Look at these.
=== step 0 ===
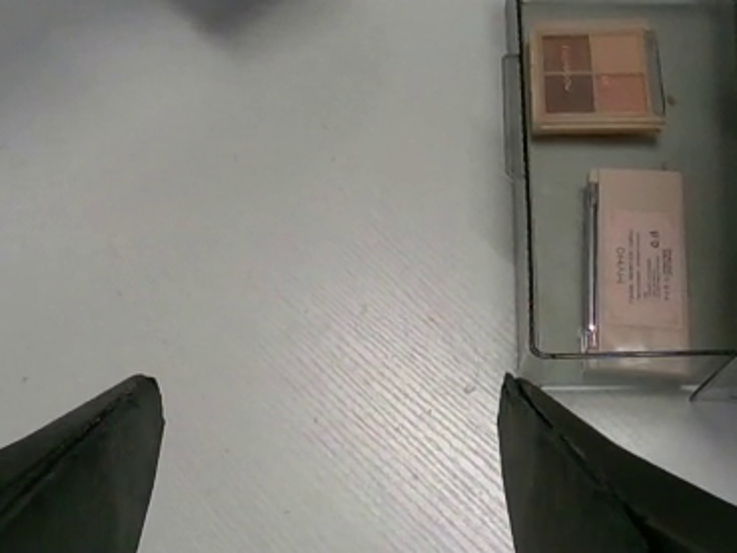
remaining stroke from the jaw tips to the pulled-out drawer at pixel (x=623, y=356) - 4.8 in.
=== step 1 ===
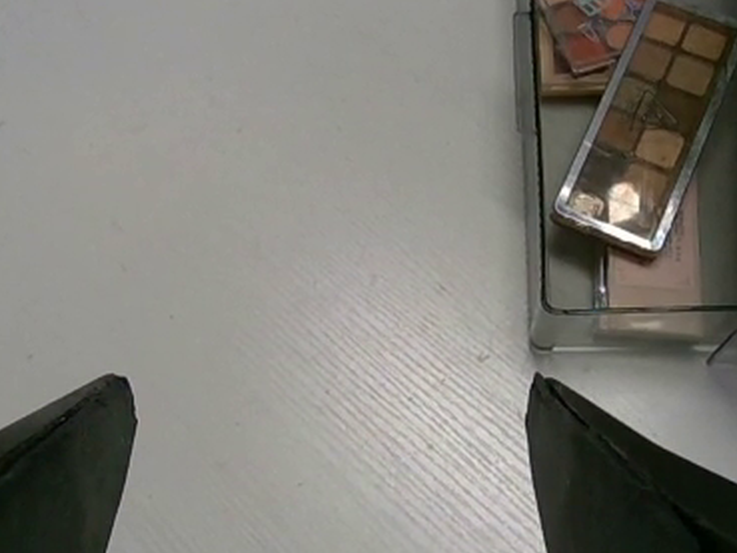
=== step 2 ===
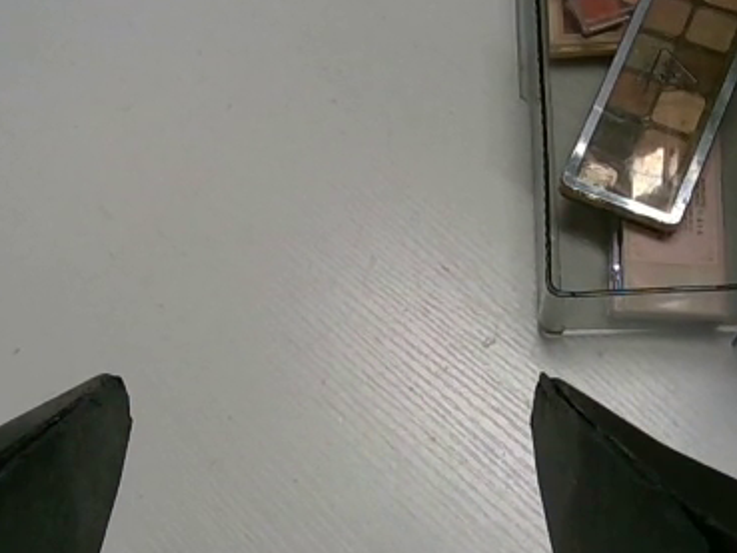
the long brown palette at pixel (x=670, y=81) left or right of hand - Right.
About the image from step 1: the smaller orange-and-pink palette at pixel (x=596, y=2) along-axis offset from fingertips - 11.7 in.
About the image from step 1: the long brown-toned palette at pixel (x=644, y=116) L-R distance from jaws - Right: 5.4 in.
